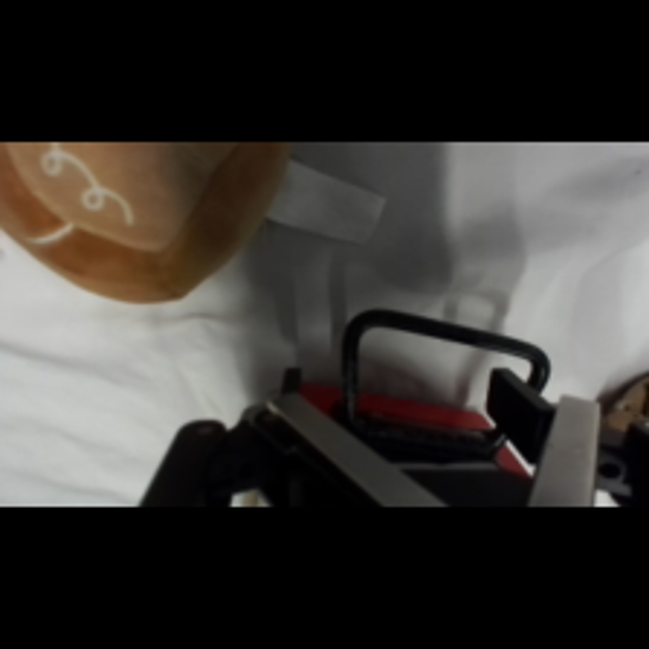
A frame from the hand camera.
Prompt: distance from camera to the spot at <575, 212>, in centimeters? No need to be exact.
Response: 18 cm.

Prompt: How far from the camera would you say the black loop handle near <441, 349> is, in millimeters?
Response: 216 mm.

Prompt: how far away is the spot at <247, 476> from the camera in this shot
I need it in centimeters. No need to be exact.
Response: 10 cm.

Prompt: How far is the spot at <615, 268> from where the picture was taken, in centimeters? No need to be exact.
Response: 20 cm.

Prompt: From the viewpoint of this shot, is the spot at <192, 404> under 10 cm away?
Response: Nope.

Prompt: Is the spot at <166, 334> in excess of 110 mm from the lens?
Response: Yep.

